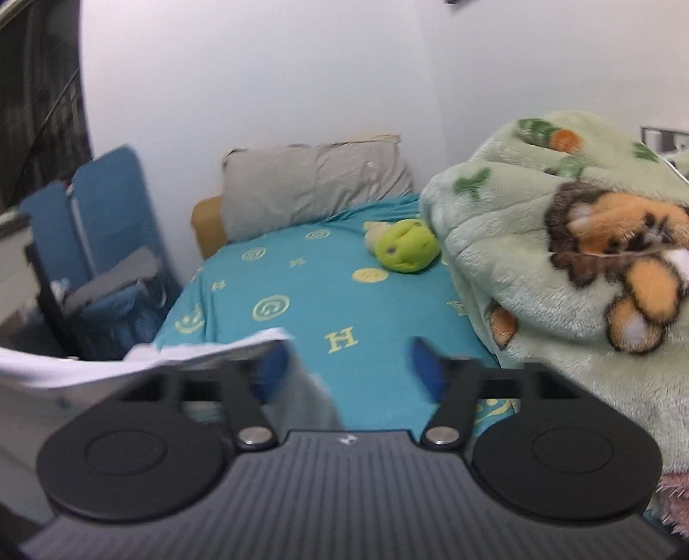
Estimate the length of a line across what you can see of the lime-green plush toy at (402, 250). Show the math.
True size ≈ 11.1 cm
Opposite edges: (400, 220), (404, 273)
Size in pixels = √((404 - 400)² + (273 - 220)²) = 53 px
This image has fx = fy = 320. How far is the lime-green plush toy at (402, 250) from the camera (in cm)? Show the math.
Depth = focal length × true size / size in pixels = 320 × 11.1 / 53 = 67.0 cm
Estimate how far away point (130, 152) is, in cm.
107.2
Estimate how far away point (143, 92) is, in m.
1.021
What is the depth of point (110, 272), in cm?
105.8
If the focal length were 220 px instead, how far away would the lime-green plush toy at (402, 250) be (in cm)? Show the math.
Depth = focal length × true size / size in pixels = 220 × 11.1 / 53 = 46.1 cm
